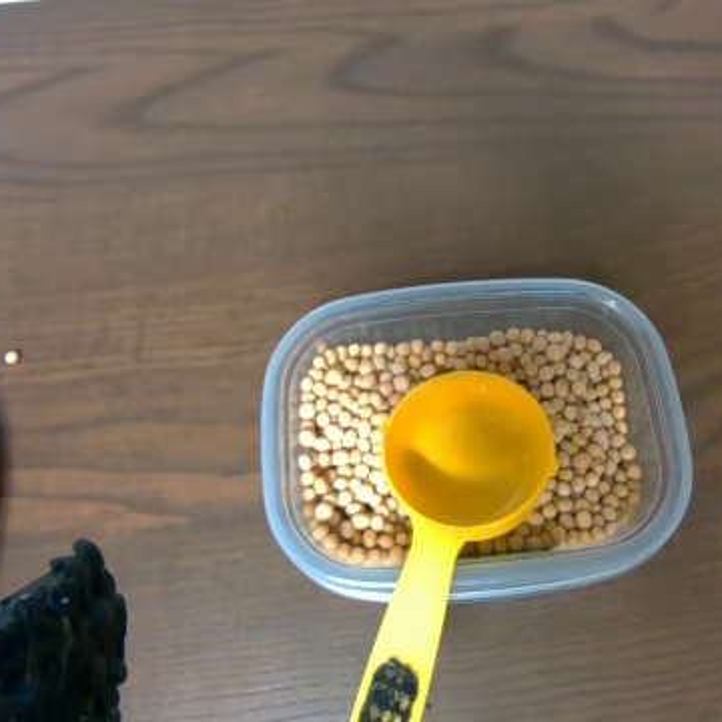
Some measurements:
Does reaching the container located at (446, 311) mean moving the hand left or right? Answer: It's right for the container located at (446, 311).
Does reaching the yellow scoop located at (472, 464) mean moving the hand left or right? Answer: It's right for the yellow scoop located at (472, 464).
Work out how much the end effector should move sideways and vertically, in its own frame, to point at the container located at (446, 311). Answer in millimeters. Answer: Aligning the claw with the container located at (446, 311) in the gripper frame takes 10 mm right and 24 mm down.
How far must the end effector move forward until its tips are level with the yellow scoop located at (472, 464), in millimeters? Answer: Close to 141 mm.
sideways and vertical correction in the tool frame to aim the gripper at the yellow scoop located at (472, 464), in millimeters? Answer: Move the gripper 20 mm right and 72 mm down.
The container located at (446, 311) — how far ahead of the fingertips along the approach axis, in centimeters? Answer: 18.3 cm more.
